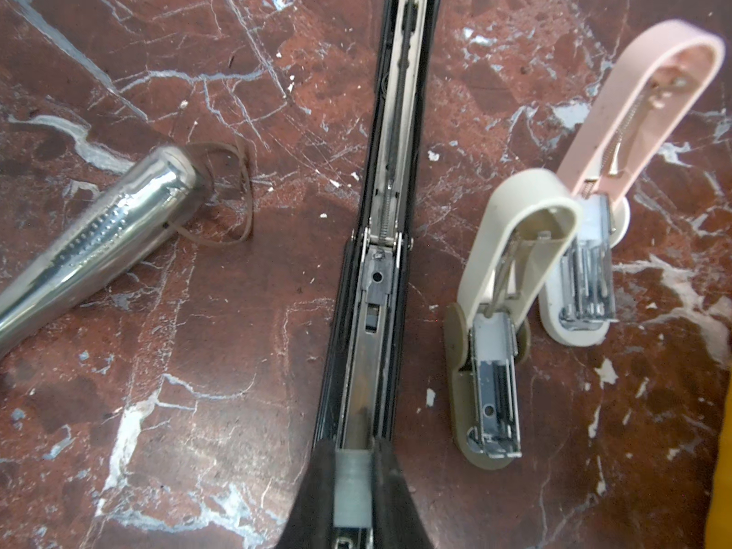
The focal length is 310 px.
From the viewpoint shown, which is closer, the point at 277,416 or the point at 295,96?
the point at 277,416

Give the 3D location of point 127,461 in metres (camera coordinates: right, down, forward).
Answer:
(-0.109, 0.080, 0.135)

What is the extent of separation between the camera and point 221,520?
13.3 centimetres

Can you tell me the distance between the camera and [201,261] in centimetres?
15.1

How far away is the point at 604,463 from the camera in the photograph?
144mm

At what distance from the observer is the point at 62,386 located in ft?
0.456

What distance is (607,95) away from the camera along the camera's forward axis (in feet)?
0.379

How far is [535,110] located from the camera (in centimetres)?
17.2

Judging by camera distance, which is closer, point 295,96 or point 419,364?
point 419,364

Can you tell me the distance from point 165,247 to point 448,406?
6.15 inches

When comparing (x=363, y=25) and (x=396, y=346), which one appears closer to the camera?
(x=396, y=346)

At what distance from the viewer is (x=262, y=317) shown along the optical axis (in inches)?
5.83

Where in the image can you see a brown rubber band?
[244, 199]

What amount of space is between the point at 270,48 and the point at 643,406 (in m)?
0.253

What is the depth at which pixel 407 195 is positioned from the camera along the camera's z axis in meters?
0.135

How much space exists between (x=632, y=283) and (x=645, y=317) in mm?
16

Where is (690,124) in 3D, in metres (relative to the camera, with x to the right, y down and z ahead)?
(0.170, -0.074, 0.173)

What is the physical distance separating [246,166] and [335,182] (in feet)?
0.155

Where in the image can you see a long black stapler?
(378, 285)
